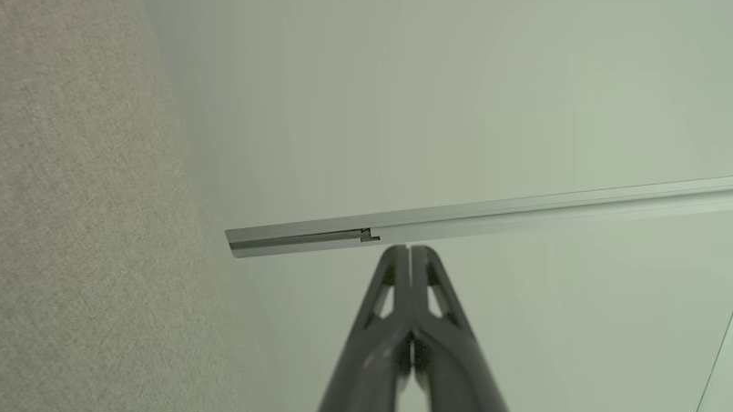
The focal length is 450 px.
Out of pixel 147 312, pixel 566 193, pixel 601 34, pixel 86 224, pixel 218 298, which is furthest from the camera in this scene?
pixel 566 193

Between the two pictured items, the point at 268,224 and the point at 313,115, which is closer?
the point at 313,115

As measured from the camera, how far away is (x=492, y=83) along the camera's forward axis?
0.655 meters

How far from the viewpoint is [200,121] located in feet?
2.234

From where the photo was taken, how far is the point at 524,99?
0.665 metres

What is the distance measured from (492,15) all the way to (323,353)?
69.2 centimetres

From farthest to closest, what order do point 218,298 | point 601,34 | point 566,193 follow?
point 566,193 → point 601,34 → point 218,298

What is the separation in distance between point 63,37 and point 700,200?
0.907m

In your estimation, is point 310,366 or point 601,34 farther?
point 310,366

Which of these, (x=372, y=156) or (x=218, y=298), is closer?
(x=218, y=298)

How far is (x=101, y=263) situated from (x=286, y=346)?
701 mm

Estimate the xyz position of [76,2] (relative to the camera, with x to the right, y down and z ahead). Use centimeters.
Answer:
(-16.1, -11.4, 26.8)

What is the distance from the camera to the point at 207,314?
1.209 feet

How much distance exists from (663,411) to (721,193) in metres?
0.611

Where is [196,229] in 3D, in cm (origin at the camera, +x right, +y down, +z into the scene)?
(-13.6, 2.0, 38.0)

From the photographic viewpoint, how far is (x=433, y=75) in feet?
2.136

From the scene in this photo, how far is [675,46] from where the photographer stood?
62.1cm

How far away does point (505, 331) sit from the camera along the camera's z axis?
0.877m

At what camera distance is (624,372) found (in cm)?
93.0

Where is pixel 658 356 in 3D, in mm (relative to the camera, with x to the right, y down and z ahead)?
(659, 341, 908)

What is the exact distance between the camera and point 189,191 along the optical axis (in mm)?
379

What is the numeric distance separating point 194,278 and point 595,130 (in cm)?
62.7

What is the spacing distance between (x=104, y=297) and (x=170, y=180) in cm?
12.4
